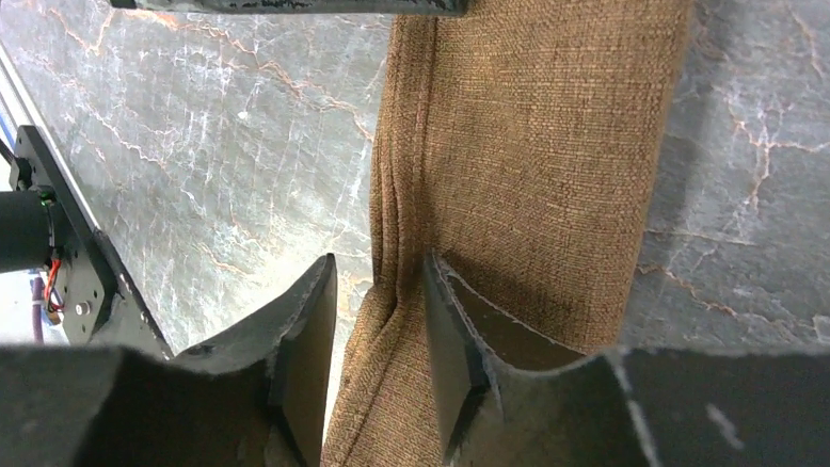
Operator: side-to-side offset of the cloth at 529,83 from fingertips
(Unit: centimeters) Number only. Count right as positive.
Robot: 4.1
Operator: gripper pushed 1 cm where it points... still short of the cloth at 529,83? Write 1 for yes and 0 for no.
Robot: 1
